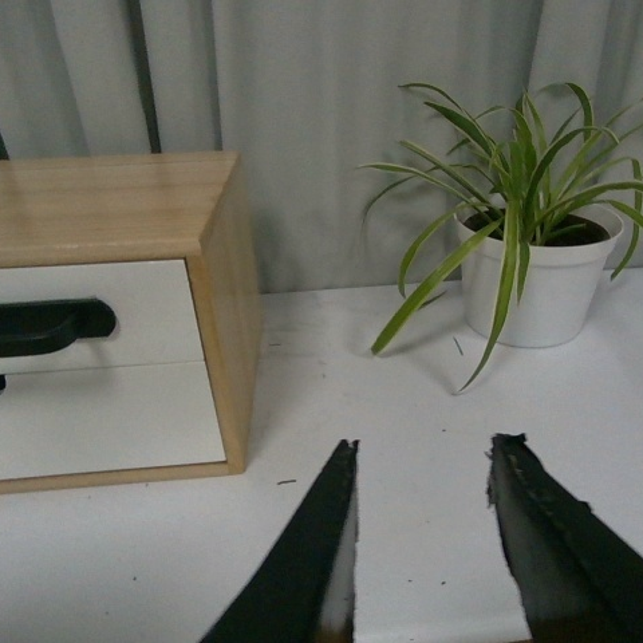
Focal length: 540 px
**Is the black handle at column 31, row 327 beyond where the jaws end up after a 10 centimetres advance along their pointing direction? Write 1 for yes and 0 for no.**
1

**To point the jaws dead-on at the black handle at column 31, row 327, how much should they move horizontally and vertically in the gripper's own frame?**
left: 21.2 centimetres, down: 9.6 centimetres

